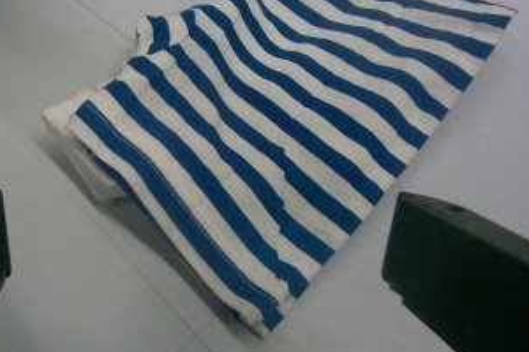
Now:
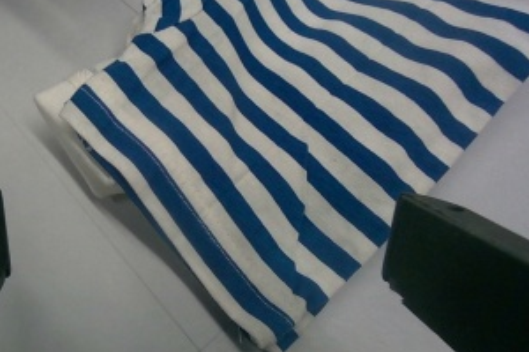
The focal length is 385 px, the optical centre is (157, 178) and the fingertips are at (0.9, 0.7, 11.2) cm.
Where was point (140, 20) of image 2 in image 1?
[134, 45]
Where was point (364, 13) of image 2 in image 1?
[328, 36]
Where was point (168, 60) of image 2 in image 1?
[160, 79]
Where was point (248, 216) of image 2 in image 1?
[234, 212]
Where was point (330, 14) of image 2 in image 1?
[300, 39]
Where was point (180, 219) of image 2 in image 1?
[174, 214]
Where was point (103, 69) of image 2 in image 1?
[103, 87]
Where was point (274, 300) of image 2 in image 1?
[260, 283]
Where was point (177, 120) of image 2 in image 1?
[169, 130]
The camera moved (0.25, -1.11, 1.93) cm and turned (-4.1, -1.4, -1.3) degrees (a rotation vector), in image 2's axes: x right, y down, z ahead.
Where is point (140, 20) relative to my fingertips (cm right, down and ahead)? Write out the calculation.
In image 1: (134, 45)
Lens distortion: small
Corrected for the turn = (134, 45) rotated by (4.1, 1.4, 1.3) degrees = (146, 13)
Parallax in y = 13 - 20 = -7 px, too small to triangulate
Depth ≈ 17.8 cm
Right of the camera = (x - centre x) * depth / focal length = (140 - 157) * 17.8 / 385 = -0.8 cm
Down from the camera = (y - centre y) * depth / focal length = (20 - 178) * 17.8 / 385 = -7.3 cm
Offset = (right, down, depth) - fingertips = (-0.8, -7.3, 17.8) - (0.9, 0.7, 11.2) = (-1.7, -8.0, 6.6) cm
Would the fingertips close on that exact spot? no
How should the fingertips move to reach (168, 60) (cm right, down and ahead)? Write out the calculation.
In image 1: (160, 79)
Lens distortion: small
Corrected for the turn = (160, 79) rotated by (4.1, 1.4, 1.3) degrees = (172, 49)
Parallax in y = 49 - 60 = -11 px
Pixels from centre = 49 - 178 = -129 px
Depth = (focal length * move down - pixels from centre * move ahead) / parallax = (385 * (-1.11) - (-129) * 1.93) / (-11) = (-427.35 - (-248.97)) / (-11) = -178.38 / (-11) = 16.2 cm
Right of the camera = (x - centre x) * depth / focal length = (168 - 157) * 16.2 / 385 = 0.5 cm
Down from the camera = (y - centre y) * depth / focal length = (60 - 178) * 16.2 / 385 = -5.0 cm
Offset = (right, down, depth) - fingertips = (0.5, -5.0, 16.2) - (0.9, 0.7, 11.2) = (-0.4, -5.7, 5.0) cm
Would the fingertips close on that exact spot? no
